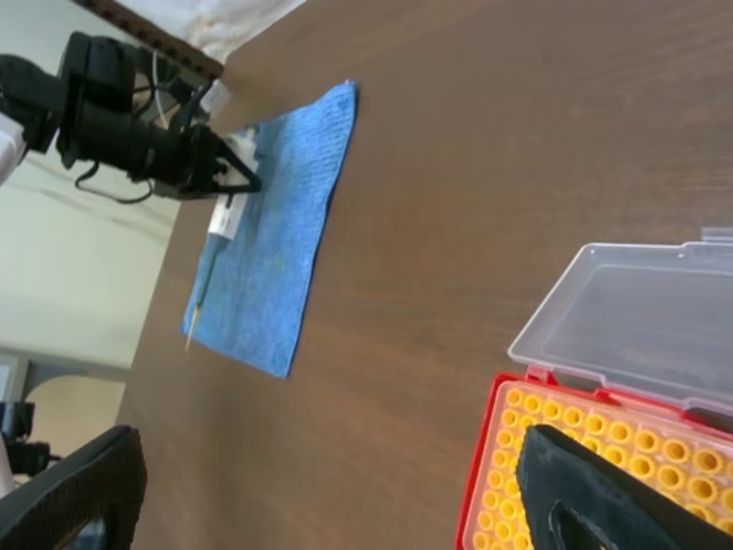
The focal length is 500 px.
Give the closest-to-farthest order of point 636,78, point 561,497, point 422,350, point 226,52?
1. point 561,497
2. point 636,78
3. point 422,350
4. point 226,52

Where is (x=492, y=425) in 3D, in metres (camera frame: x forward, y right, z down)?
(0.231, 0.057, 0.068)

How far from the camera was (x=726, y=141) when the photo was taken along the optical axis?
0.248 meters

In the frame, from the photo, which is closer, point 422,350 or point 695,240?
point 695,240

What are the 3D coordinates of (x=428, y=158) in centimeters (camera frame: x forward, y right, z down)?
(40.6, 4.8, -9.3)

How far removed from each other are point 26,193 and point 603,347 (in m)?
1.606

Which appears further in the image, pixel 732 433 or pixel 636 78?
pixel 636 78

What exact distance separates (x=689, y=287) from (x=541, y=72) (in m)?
0.177

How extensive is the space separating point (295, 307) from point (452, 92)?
24.1cm

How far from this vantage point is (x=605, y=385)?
19.9 cm

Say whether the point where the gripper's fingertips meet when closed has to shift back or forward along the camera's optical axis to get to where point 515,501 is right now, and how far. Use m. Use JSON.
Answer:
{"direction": "forward", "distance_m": 0.115}

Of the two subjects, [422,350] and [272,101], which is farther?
[272,101]

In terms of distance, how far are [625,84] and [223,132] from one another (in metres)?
0.646

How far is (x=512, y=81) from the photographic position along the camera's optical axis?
36.0 centimetres

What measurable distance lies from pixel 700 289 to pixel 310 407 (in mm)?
300

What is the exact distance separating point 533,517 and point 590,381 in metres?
0.129

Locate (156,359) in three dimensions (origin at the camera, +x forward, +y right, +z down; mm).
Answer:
(759, -330, 133)

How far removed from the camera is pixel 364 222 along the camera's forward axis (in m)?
0.448

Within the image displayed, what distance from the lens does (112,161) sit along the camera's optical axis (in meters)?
0.488

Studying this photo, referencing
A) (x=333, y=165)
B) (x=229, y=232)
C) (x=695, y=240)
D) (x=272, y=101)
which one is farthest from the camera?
(x=272, y=101)

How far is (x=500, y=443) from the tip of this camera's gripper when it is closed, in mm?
150

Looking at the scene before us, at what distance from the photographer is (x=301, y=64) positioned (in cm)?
63.9

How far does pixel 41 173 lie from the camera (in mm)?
1418

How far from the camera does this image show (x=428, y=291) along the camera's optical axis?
36.6cm

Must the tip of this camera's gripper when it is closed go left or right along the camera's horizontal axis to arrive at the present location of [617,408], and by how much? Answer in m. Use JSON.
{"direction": "right", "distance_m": 0.101}

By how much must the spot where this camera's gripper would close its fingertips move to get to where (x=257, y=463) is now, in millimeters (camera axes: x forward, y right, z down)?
(373, -98, 150)

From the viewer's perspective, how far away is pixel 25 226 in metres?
1.381
